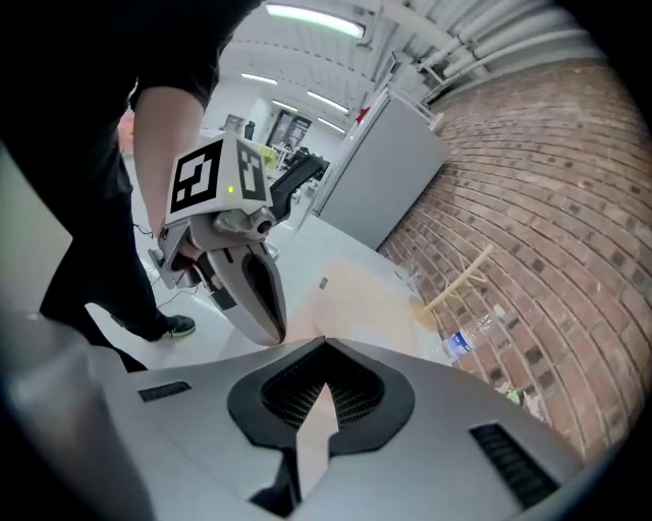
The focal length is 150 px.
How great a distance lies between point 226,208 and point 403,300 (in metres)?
0.58

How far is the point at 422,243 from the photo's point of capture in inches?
30.32

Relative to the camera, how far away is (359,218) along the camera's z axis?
970mm

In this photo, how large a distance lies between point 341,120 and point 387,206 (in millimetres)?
4625

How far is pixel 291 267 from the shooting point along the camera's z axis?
0.36 m

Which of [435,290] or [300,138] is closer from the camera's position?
[435,290]

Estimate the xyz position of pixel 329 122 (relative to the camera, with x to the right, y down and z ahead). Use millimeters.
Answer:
(84, -4123, 3655)

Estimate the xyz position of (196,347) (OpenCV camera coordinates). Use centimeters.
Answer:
(-73.1, 48.5, 63.8)

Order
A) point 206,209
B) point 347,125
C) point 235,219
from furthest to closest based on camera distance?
point 347,125 > point 235,219 > point 206,209

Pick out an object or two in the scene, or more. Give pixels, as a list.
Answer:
- folder (367,295)

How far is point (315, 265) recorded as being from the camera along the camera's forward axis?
0.41 meters

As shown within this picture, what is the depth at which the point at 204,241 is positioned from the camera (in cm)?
9.1

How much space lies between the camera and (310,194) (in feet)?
11.17

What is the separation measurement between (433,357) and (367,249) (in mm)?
500

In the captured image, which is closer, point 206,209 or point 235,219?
point 206,209

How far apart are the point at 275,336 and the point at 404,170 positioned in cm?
102.7

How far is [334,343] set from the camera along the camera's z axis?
0.10 metres

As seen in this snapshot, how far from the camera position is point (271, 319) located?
13.3cm
